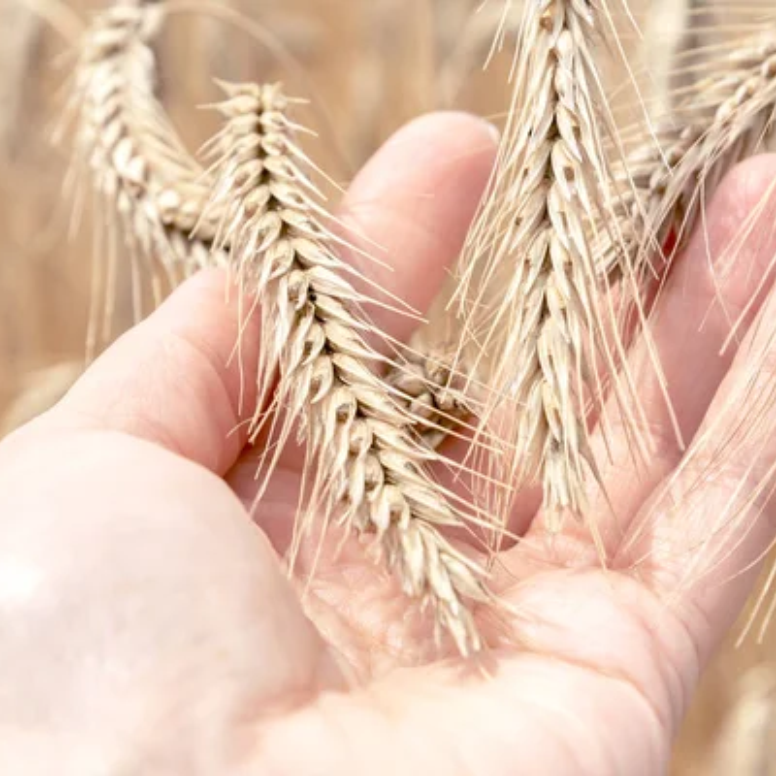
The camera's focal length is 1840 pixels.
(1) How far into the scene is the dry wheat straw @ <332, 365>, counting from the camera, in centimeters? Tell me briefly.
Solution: In this image, the depth of the dry wheat straw @ <332, 365> is roughly 25.5 cm.
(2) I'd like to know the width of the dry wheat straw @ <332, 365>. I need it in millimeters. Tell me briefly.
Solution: The breadth of the dry wheat straw @ <332, 365> is about 16 mm.
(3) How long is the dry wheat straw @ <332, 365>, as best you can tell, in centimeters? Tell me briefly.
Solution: The estimated length of the dry wheat straw @ <332, 365> is 8.5 cm.
